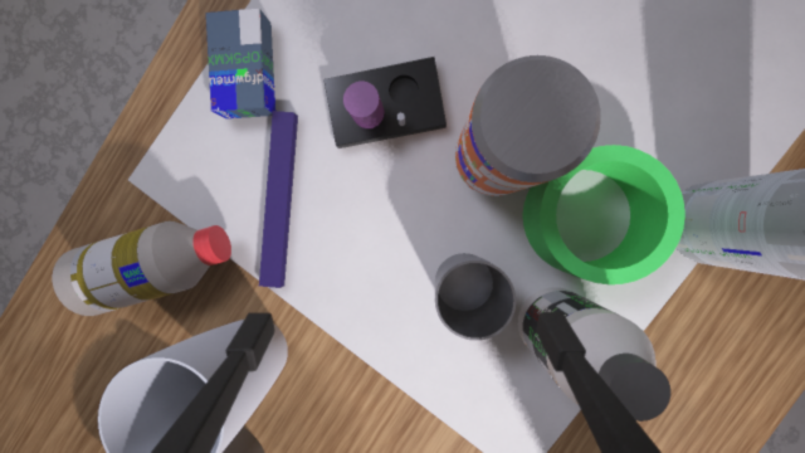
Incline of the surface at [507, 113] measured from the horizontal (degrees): 0°
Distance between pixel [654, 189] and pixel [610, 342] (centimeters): 12.5 cm
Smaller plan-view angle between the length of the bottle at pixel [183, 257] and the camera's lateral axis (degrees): 16°
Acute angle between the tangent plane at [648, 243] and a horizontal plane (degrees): 90°
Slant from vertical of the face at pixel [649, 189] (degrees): 0°
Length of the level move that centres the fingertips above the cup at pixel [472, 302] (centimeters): 4.4 cm
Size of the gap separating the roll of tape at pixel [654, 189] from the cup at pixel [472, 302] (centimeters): 3.7 cm
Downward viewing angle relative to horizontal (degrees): 86°
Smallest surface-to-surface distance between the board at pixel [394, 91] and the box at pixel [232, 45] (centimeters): 4.6 cm
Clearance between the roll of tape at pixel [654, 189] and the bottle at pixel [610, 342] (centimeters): 1.3 cm
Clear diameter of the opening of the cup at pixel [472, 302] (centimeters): 5.0 cm
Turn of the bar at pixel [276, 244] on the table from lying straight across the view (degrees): 85°
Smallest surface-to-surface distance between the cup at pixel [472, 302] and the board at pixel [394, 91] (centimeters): 10.6 cm
